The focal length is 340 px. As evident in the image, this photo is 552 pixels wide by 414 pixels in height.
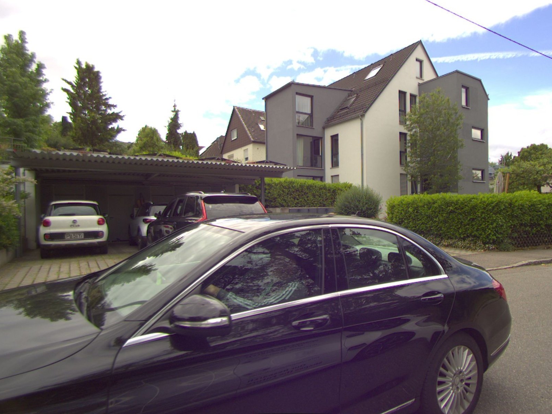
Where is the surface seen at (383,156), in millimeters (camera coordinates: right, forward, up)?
(7450, 23189, 3347)

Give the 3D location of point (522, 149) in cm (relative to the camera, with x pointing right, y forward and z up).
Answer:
(5284, 7017, 1182)

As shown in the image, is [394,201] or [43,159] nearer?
[43,159]

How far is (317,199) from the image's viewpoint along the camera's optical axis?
21.1 meters

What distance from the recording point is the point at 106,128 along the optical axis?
3090 centimetres

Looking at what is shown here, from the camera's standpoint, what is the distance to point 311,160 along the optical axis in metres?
25.3

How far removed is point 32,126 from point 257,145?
24907 mm

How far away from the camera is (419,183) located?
82.5ft

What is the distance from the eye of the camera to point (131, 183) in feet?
52.8

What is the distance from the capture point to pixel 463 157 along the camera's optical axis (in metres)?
23.1

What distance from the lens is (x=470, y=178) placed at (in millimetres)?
23487

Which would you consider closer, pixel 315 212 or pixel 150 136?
pixel 315 212

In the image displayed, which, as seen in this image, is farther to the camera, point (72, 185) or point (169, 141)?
point (169, 141)

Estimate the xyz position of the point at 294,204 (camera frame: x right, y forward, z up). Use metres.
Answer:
(1.16, 20.83, 0.18)

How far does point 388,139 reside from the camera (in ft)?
76.8

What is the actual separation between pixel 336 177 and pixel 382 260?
72.5 feet

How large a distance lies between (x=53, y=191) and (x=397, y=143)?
20.6 metres

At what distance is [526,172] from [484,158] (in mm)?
12109

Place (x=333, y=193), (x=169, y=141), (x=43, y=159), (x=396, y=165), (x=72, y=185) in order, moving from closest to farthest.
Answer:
(x=43, y=159) → (x=72, y=185) → (x=333, y=193) → (x=396, y=165) → (x=169, y=141)

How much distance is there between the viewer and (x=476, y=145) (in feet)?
78.8

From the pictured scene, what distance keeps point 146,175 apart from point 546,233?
16.5 m

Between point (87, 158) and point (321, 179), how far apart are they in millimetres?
17118

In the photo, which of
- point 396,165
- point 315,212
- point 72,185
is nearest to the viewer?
point 72,185
